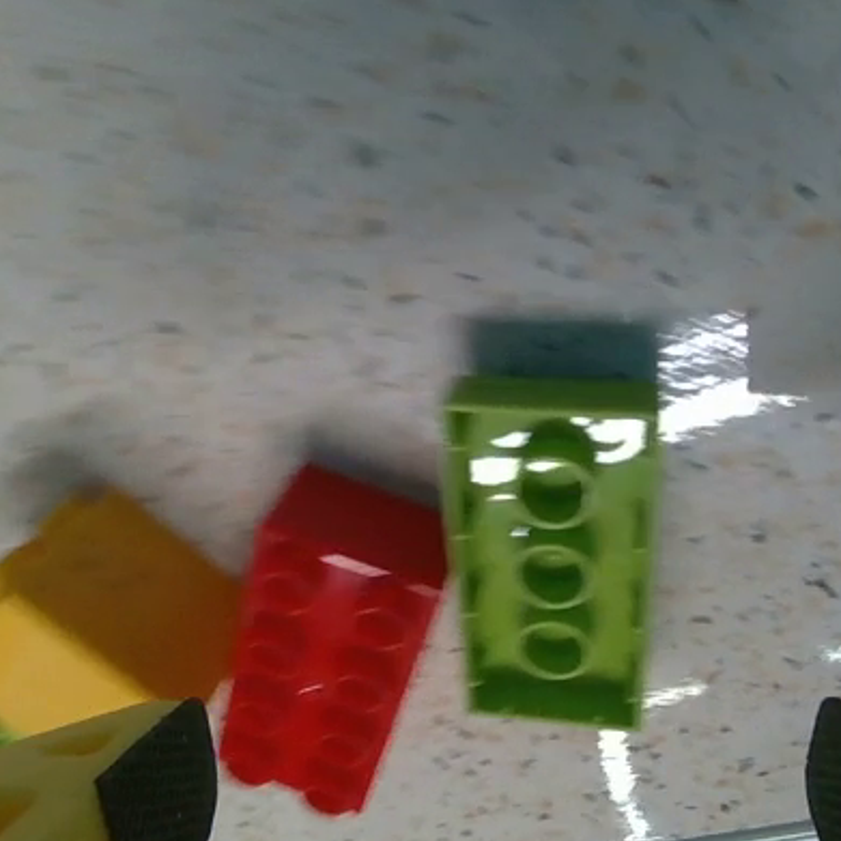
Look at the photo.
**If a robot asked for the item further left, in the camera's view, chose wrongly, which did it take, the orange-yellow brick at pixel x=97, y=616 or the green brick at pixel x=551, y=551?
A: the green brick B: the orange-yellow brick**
A

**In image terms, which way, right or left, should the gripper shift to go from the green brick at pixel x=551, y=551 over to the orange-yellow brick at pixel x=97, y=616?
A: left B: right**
A

